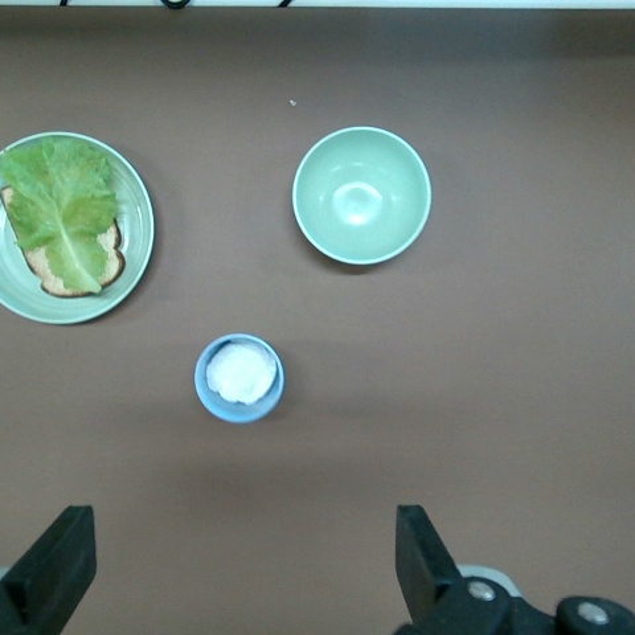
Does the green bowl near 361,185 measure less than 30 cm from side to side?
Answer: Yes
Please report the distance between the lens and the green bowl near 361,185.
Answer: ~54.4 cm
